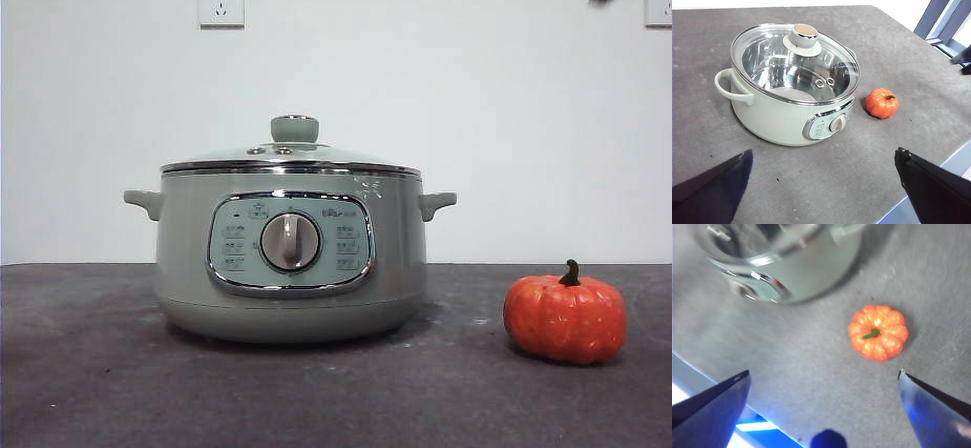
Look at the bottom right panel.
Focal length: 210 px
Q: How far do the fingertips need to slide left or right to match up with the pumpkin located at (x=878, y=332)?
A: 2.8 inches to the right.
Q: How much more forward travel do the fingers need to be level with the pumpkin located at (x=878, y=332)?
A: 5.8 inches.
